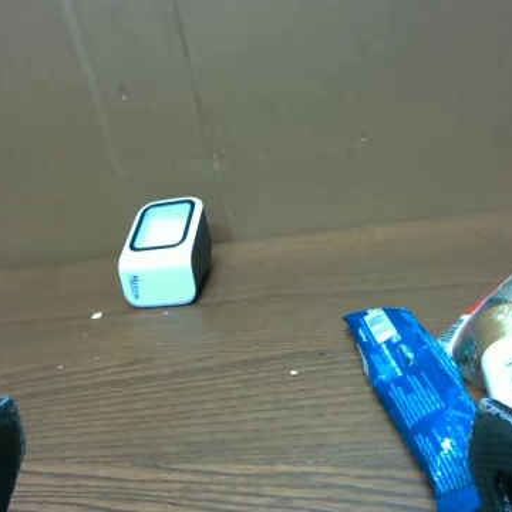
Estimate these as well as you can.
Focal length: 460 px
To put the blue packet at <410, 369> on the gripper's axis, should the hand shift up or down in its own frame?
It's down.

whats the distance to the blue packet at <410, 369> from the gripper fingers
Something like 258 mm.

